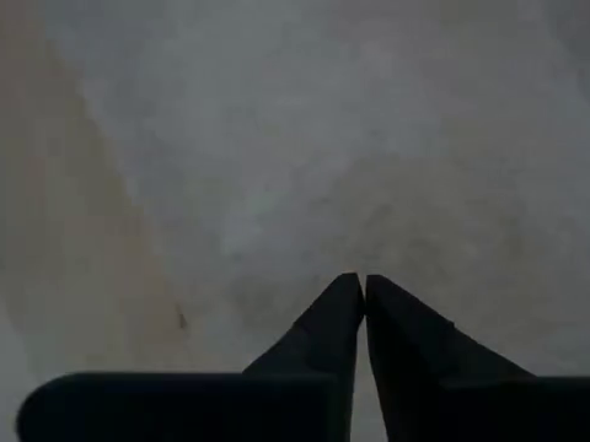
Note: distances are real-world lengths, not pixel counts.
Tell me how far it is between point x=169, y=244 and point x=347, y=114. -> 0.073 m.
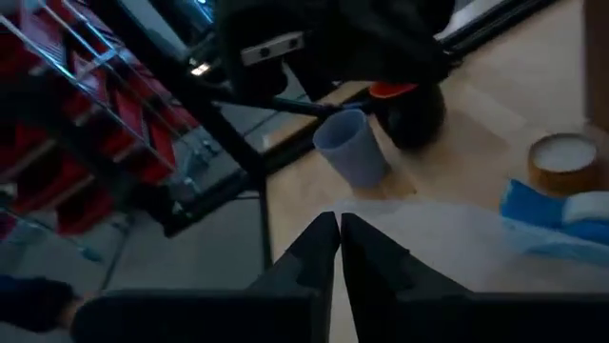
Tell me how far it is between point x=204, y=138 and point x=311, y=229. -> 2.432 m.
